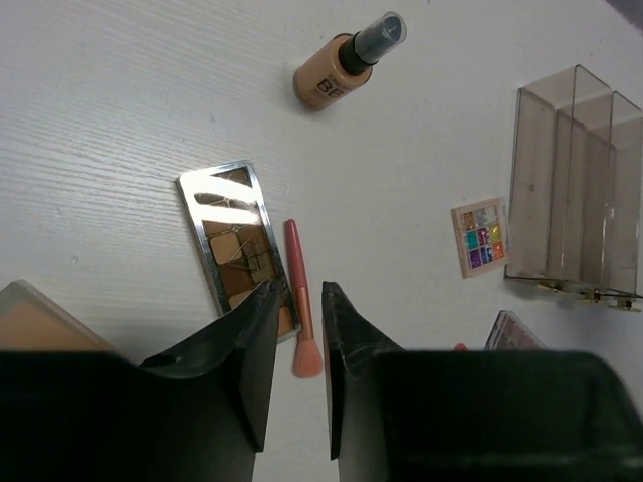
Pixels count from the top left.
Operator: If you numbered the frosted beige bottle located at column 340, row 67 and the brown palette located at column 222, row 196 from right to left, which would get number 1: the frosted beige bottle located at column 340, row 67 or the brown palette?
Robot: the frosted beige bottle
Operator: For someone standing opposite the camera and facing it, is the brown palette to their right or left of the frosted beige bottle located at column 340, row 67?
Robot: right
Operator: In pixel coordinates with the origin at the top-left and y increasing downward, which has the larger y value: the brown palette or the frosted beige bottle located at column 340, row 67?
Robot: the brown palette
